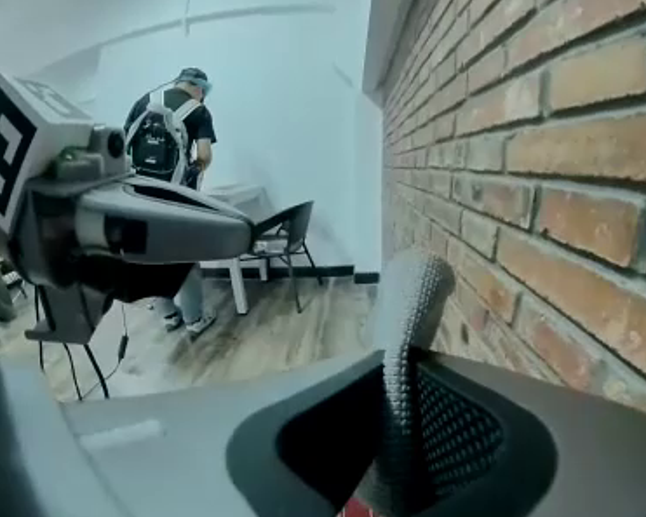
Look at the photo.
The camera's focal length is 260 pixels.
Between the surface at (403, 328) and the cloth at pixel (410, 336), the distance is 0.004 m.
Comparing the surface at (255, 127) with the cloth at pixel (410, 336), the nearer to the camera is the cloth at pixel (410, 336).
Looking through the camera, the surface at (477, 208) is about 0.327 m away.
